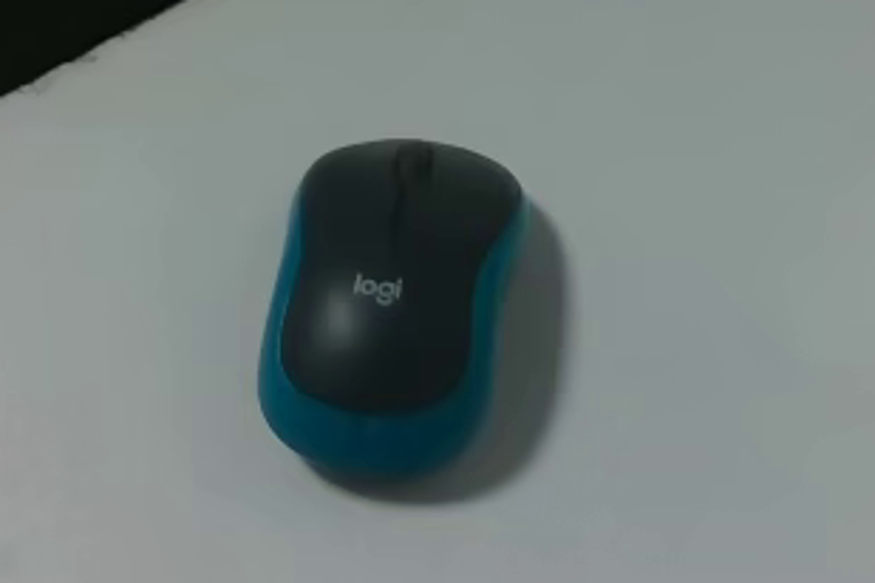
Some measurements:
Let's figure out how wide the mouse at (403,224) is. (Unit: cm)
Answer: 5.3
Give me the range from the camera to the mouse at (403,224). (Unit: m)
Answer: 0.403
